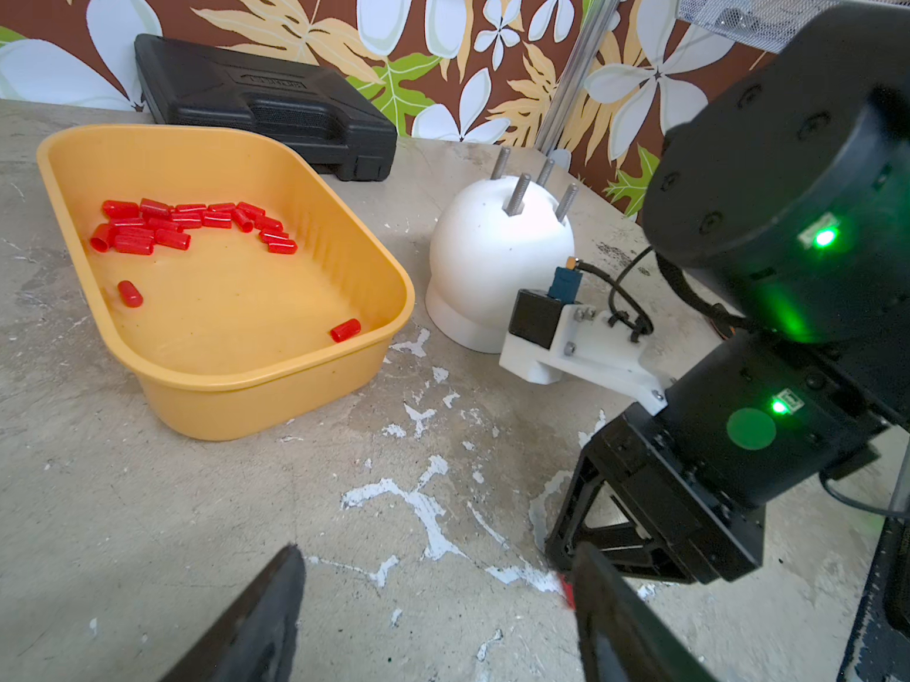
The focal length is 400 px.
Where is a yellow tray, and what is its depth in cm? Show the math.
Pixel: (232, 355)
Endpoints: (90, 308), (348, 208)
Apparent size = √((348 − 90)² + (308 − 208)²) = 277 px
Physical size ≈ 16.9 cm
Depth = focal length × physical size / apparent size = 400 × 16.9 / 277 = 24.4 cm
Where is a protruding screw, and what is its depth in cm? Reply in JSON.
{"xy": [514, 206], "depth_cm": 27.4}
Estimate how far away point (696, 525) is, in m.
0.151
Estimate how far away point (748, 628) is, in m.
0.244
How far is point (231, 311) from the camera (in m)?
0.281
